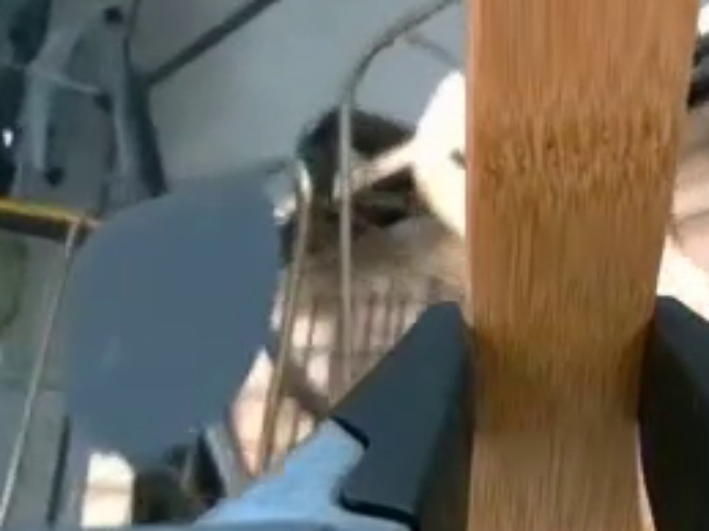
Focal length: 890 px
I'd like the distance from the camera to the point at (x=540, y=162).
Answer:
85 millimetres
I'd like the distance from the camera to the point at (x=127, y=113).
Answer:
3062 millimetres
I'd like the distance from the camera to the point at (x=573, y=86).
Answer:
81 millimetres
I'd like the distance from the camera to the point at (x=146, y=277).
Answer:
383 millimetres
I'd like the distance from the camera to the point at (x=693, y=20).
Answer:
77 millimetres
